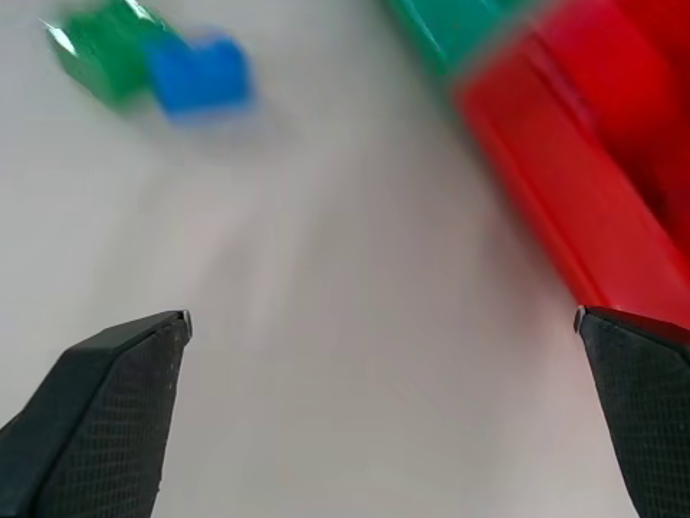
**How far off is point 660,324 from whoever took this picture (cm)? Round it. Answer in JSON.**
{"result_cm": 9}

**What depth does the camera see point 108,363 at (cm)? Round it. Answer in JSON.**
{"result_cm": 7}

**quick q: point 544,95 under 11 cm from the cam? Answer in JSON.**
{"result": false}

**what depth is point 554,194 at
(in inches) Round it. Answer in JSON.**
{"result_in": 7}

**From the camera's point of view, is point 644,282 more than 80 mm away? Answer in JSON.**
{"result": true}

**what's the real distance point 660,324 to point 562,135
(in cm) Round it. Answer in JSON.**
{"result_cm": 9}

